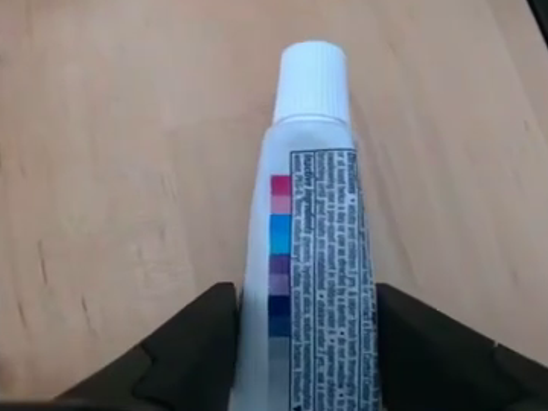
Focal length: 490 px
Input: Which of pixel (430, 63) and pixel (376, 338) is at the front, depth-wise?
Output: Pixel (376, 338).
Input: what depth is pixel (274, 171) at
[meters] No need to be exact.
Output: 0.09 metres.
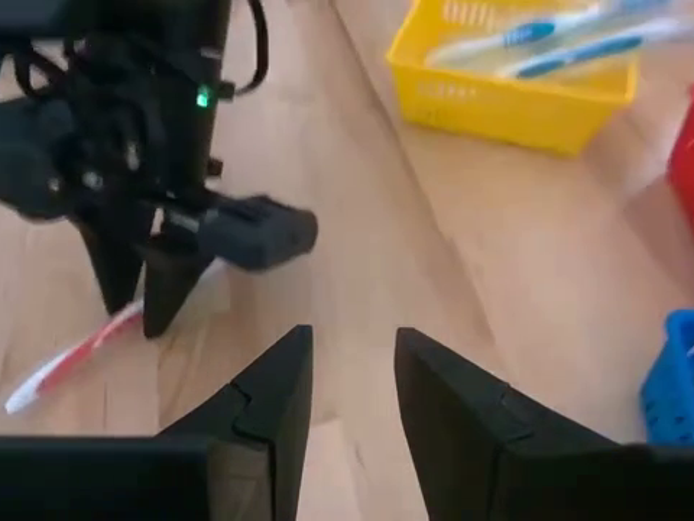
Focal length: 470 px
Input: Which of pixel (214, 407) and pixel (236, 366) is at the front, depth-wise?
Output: Pixel (214, 407).
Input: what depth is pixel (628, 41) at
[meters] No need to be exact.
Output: 0.30 metres.
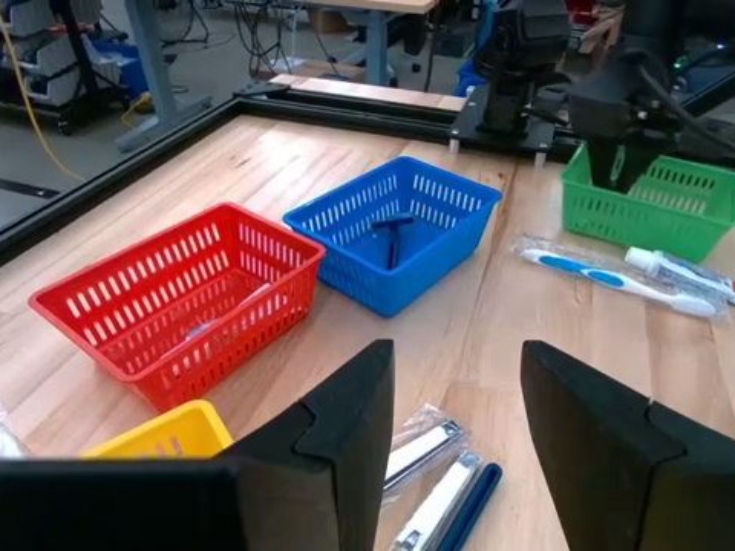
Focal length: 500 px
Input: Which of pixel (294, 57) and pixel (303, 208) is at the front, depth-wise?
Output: Pixel (303, 208).
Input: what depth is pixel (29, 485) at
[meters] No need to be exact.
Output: 0.04 metres.
